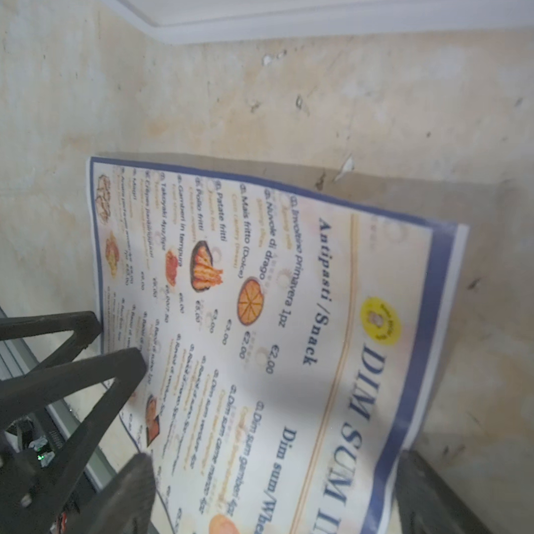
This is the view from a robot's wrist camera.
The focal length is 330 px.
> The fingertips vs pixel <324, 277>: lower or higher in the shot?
Lower
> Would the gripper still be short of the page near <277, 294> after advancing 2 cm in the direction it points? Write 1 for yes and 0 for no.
1
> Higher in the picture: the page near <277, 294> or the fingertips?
The page near <277, 294>
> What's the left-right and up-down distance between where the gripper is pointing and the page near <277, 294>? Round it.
Left 0 cm; up 3 cm
